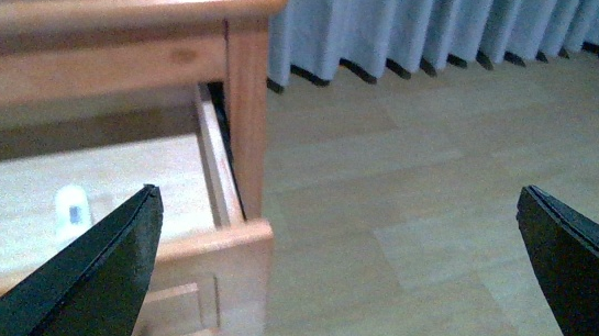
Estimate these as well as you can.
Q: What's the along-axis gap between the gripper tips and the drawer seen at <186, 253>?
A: about 11.3 cm
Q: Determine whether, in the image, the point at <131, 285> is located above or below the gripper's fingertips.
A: below
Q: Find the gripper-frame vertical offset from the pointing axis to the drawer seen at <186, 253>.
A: 14.7 cm down
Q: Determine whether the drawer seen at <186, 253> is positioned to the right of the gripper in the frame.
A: no
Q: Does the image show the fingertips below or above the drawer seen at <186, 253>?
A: above
